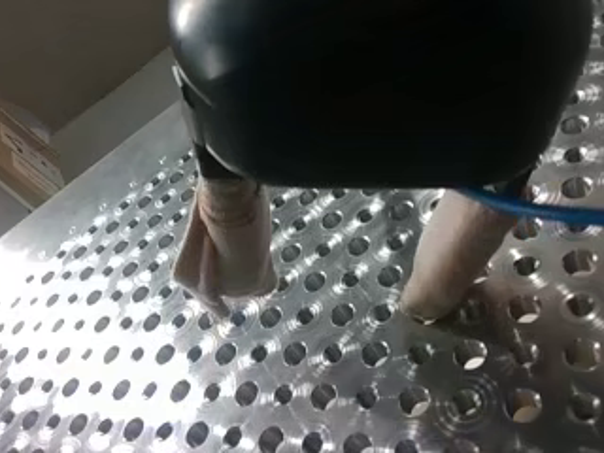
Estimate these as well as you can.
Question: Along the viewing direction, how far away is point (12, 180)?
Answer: approximately 138 centimetres

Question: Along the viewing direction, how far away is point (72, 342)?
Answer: approximately 24 centimetres

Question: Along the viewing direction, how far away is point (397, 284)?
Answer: approximately 18 centimetres

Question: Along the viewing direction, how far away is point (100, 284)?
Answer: approximately 26 centimetres

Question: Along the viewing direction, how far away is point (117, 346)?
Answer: approximately 23 centimetres

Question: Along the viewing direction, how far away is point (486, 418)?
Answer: approximately 14 centimetres

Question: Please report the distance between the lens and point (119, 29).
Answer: approximately 227 centimetres

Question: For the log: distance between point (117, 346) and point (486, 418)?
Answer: approximately 15 centimetres

